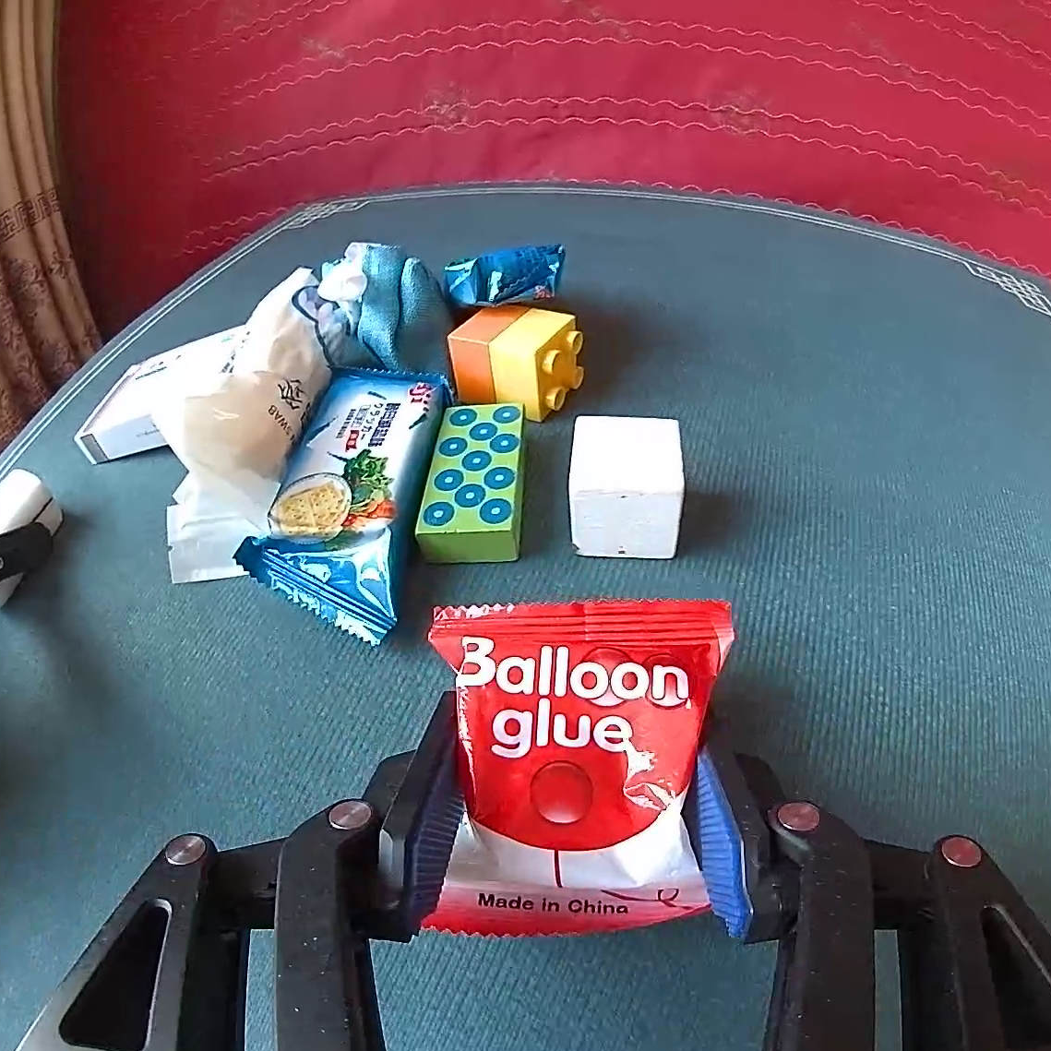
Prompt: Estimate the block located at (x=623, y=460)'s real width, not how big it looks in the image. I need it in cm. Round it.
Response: About 3 centimeters.

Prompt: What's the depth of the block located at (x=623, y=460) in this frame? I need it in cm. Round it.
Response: About 15 centimeters.

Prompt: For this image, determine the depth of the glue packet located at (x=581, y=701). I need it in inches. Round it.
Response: About 4 inches.

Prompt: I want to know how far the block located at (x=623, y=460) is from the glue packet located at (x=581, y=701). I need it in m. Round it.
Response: About 0.08 meters.

